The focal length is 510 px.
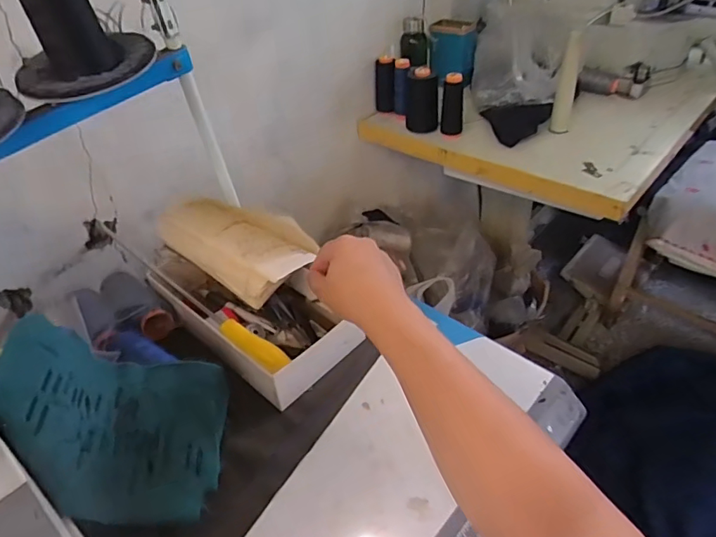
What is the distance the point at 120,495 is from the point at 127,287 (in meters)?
0.278

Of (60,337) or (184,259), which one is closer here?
(60,337)

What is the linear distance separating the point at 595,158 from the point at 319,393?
644 mm

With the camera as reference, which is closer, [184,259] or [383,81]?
[184,259]

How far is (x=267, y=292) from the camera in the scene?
22.28 inches

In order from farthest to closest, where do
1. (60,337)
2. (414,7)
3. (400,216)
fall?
1. (400,216)
2. (414,7)
3. (60,337)

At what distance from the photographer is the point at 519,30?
115.8 cm

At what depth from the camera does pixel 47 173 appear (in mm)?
643

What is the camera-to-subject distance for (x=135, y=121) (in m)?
0.707

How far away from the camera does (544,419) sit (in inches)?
19.83

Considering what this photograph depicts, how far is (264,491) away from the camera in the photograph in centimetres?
45.9

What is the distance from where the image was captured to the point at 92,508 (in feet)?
1.283

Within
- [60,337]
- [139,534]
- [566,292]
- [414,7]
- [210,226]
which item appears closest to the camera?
[139,534]

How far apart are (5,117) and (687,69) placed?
1.279 meters

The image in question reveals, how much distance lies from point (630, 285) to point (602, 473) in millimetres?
497

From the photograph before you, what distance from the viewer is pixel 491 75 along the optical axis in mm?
999

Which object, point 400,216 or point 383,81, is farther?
point 400,216

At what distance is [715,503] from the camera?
3.880ft

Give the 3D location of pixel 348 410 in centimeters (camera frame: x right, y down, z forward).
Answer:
(-1.0, 14.3, 50.9)

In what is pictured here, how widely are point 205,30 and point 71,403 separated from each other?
0.568 meters

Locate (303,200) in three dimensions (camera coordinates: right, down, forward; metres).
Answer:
(-0.108, -0.135, 1.001)

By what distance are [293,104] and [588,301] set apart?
43.37 inches

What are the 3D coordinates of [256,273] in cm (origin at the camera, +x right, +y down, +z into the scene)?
(-11.3, 0.5, 56.3)
